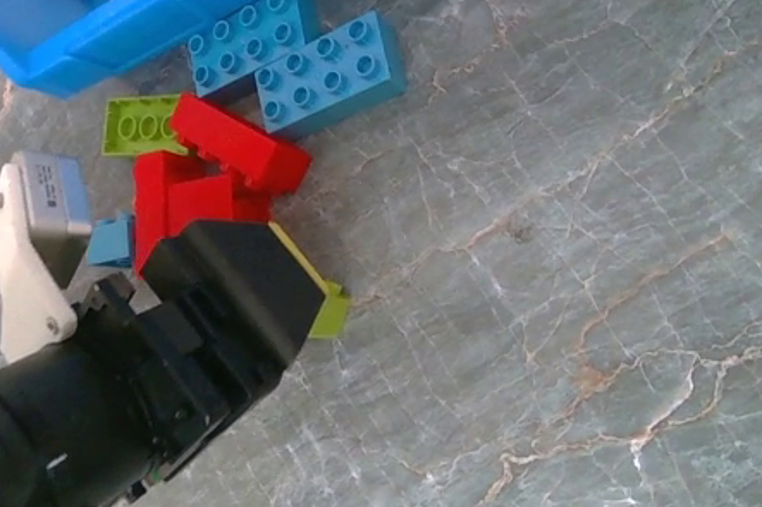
The estimated depth of the light blue brick at [351, 71] from the camera is 28.9 cm.
For the light blue brick at [351, 71], the width is 3.6 cm.
The green brick at [136, 122] lies at roughly 36.4 cm from the camera.
Physically, the light blue brick at [351, 71] is about 6.6 cm in length.
